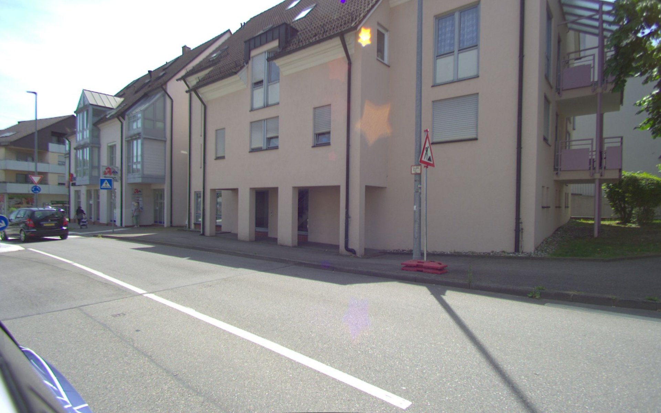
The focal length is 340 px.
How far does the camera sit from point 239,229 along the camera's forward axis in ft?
58.7

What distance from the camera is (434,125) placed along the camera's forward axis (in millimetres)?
11211

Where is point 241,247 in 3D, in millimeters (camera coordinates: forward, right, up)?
(10625, -2584, -1284)

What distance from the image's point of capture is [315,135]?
40.4 ft

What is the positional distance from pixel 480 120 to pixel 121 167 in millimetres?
23016

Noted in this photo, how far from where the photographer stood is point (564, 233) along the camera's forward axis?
36.7 ft

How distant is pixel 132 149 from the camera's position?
23203 millimetres

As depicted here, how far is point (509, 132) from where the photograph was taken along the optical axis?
31.9 feet

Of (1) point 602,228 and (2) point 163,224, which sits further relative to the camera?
(2) point 163,224

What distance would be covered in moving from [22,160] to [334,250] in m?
51.0

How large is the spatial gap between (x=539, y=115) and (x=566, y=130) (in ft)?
20.1

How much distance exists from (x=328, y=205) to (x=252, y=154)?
12.5ft

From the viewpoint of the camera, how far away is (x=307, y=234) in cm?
1474

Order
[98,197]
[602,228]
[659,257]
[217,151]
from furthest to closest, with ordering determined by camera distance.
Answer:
[98,197], [217,151], [602,228], [659,257]

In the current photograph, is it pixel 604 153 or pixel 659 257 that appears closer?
pixel 659 257

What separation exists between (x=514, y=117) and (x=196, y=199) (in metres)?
17.4

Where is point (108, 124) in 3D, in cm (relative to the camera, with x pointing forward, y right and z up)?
(2534, -1602, 577)

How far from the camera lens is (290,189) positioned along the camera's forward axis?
13.0 m

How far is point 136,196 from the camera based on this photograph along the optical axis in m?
24.2

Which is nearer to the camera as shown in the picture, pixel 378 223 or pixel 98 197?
pixel 378 223

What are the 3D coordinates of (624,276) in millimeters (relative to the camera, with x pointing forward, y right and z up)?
(6143, 5353, -1244)

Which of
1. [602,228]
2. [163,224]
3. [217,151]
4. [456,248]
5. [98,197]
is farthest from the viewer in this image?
[98,197]

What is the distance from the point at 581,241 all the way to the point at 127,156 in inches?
1000
